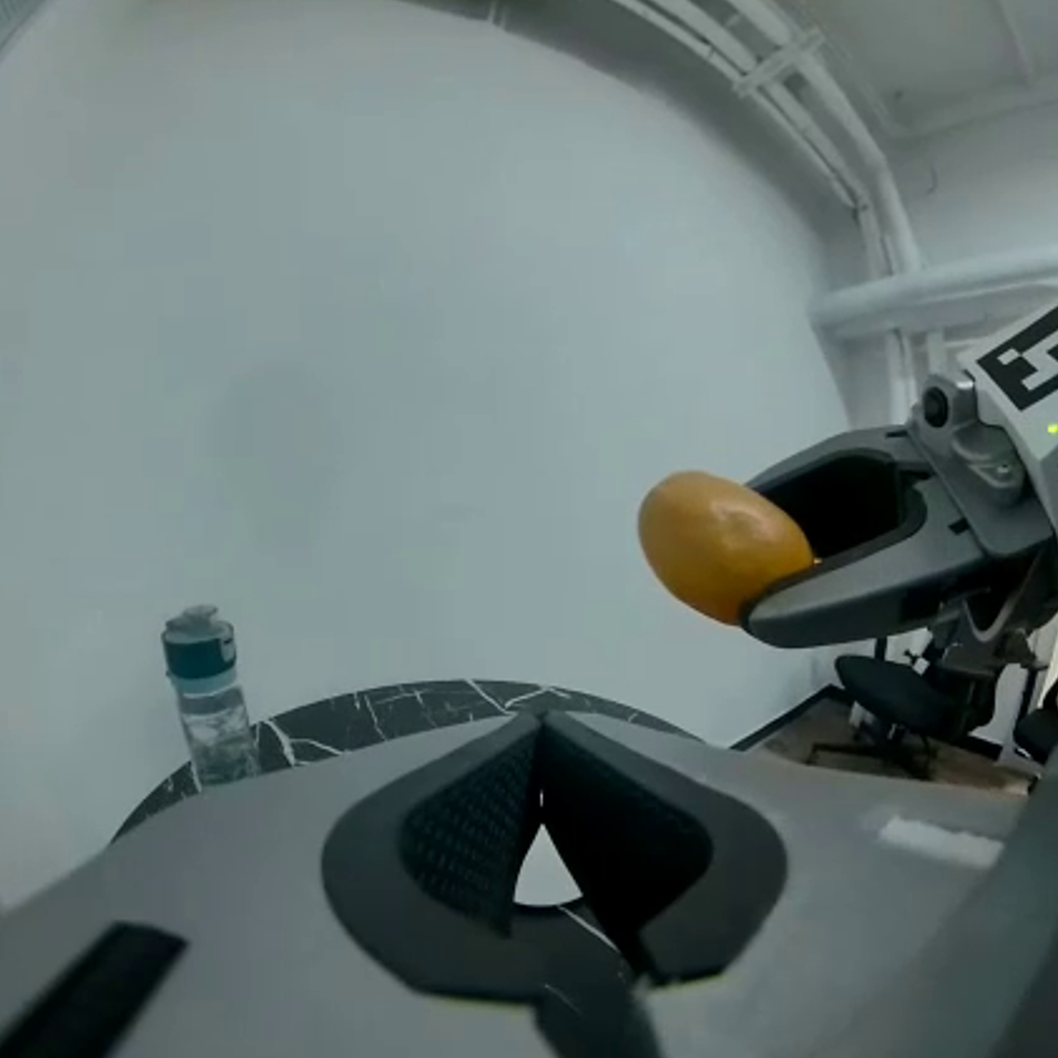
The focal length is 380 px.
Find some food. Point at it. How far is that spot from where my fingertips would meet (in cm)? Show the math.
Where the fingertips would meet: at (571, 692), depth ≈ 11.0 cm
Food: at (725, 544), depth ≈ 14.2 cm
Ahead = object depth - fingertip depth = 14.2 - 11.0 = 3.2 cm
Right of the fingertips ≈ 6.3 cm
Down from the fingertips ≈ -4.3 cm
Distance = sqrt(ahead^2 + right^2 + down^2) = sqrt(3.2^2 + 6.3^2 + (-4.3)^2) = 8.3 cm
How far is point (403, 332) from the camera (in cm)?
68.4
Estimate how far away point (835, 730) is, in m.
1.49
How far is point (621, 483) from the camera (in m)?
0.96
